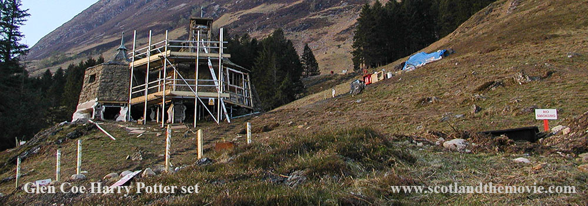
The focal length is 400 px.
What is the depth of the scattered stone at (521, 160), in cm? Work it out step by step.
Edges: (513, 159), (530, 161)
Physical span ≈ 32.4 cm
Apparent span = √((530 - 513)² + (161 - 159)²) = 17 px
Depth = focal length · physical span / apparent span = 400 · 32.4 / 17 = 762.4 cm
